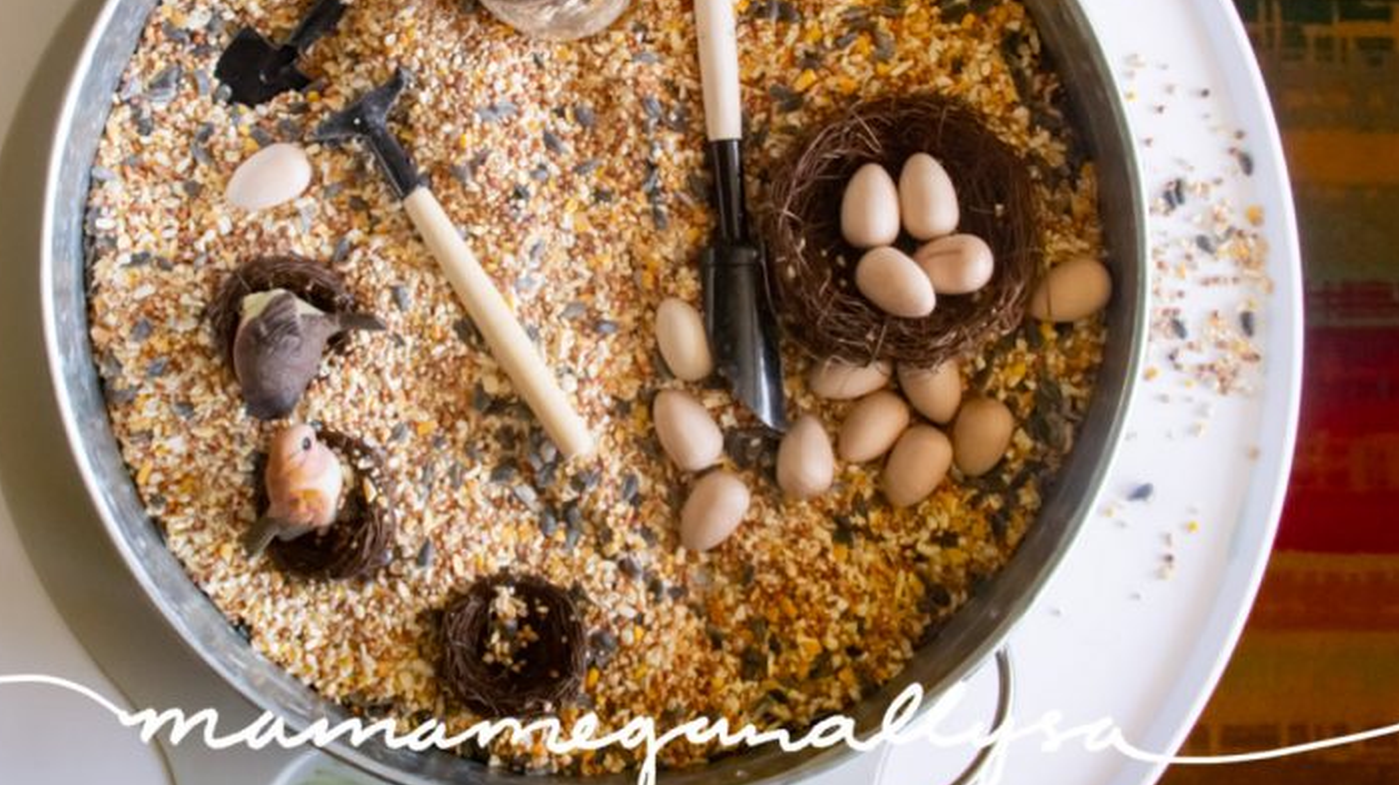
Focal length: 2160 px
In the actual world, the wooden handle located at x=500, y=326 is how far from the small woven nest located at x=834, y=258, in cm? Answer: 12.2cm
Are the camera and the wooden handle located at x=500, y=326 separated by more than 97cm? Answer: no
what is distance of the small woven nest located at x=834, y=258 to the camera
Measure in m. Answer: 0.771m
